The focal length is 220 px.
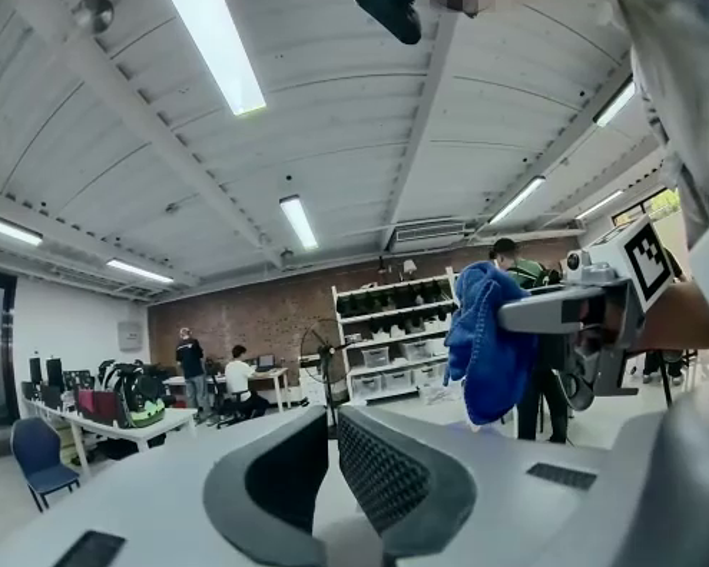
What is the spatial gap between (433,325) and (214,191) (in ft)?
11.725

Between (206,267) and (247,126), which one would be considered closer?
(247,126)

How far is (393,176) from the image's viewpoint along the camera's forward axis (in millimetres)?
2514

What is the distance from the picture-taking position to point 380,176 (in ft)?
8.119

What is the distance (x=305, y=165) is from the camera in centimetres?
205.5

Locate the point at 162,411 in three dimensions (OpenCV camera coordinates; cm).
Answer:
(-140.6, 93.5, 106.6)

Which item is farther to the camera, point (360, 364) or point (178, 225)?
point (360, 364)

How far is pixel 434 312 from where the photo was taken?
11.787 feet

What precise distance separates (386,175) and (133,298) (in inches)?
210.60

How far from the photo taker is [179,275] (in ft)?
11.625

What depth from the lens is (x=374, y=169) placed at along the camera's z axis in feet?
7.649

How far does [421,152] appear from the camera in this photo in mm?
1945

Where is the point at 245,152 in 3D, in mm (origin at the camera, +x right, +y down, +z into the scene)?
(-960, -1224, 1682)

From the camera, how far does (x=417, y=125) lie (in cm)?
171.6

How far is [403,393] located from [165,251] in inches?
178.26

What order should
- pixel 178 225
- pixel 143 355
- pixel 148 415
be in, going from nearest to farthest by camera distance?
pixel 148 415 < pixel 178 225 < pixel 143 355

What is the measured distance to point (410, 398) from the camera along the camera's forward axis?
127.53 inches

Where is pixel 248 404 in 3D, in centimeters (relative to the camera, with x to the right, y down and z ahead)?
(-155.7, 179.9, 268.0)

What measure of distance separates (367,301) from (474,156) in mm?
2559

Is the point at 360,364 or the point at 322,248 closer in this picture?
the point at 360,364

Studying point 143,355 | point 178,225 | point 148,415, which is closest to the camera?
point 148,415

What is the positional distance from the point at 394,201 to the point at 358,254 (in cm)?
165.0

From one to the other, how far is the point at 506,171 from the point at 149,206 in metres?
4.555
